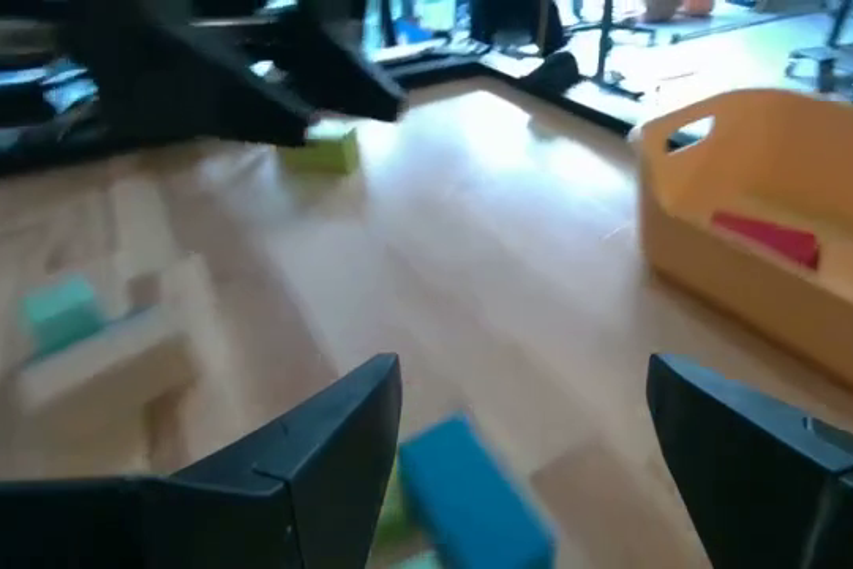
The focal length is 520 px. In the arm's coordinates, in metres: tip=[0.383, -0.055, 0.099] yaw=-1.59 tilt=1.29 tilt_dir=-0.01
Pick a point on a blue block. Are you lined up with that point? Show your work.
Blue block: at (484, 527)
Going straight down, the gripper lands at: (529, 558)
Error right in the picture ≈ -0.013 m
Error up in the picture ≈ 0.010 m
Picture right, in the arm's axes = (cos(yaw), sin(yaw)) = (cos(-1.59), sin(-1.59)) = (-0.019, -1.000)
Picture up, in the arm's axes = (-sin(yaw), cos(yaw)) = (1.000, -0.019)
Move = error right · picture right + error up · picture up = -0.013 · (-0.019, -1.000) + 0.010 · (1.000, -0.019) = (0.010, 0.013) m
Target = tip + move = (0.383, -0.055) + (0.010, 0.013) = (0.393, -0.042) m
Length of the move = √(0.010² + 0.013²) = 0.016 m
Lined up (within 0.02 m)? 0.016 < 0.02, so yes
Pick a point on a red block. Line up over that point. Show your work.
Red block: at (793, 242)
Going straight down, the gripper lands at: (529, 558)
Error right in the picture ≈ 0.169 m
Error up in the picture ≈ 0.182 m
Picture right, in the arm's axes = (cos(yaw), sin(yaw)) = (cos(-1.59), sin(-1.59)) = (-0.019, -1.000)
Picture up, in the arm's axes = (-sin(yaw), cos(yaw)) = (1.000, -0.019)
Move = error right · picture right + error up · picture up = 0.169 · (-0.019, -1.000) + 0.182 · (1.000, -0.019) = (0.179, -0.172) m
Target = tip + move = (0.383, -0.055) + (0.179, -0.172) = (0.562, -0.227) m
Length of the move = √(0.179² + (-0.172)²) = 0.248 m
Lined up already (within 0.02 m)? 0.248 ≥ 0.02, so no
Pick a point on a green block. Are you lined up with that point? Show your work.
Green block: at (63, 318)
Going straight down, the gripper lands at: (529, 558)
Error right in the picture ≈ -0.221 m
Error up in the picture ≈ 0.116 m
Picture right, in the arm's axes = (cos(yaw), sin(yaw)) = (cos(-1.59), sin(-1.59)) = (-0.019, -1.000)
Picture up, in the arm's axes = (-sin(yaw), cos(yaw)) = (1.000, -0.019)
Move = error right · picture right + error up · picture up = -0.221 · (-0.019, -1.000) + 0.116 · (1.000, -0.019) = (0.120, 0.219) m
Target = tip + move = (0.383, -0.055) + (0.120, 0.219) = (0.503, 0.164) m
Length of the move = √(0.120² + 0.219²) = 0.250 m
Lined up (within 0.02 m)? 0.250 ≥ 0.02, so no
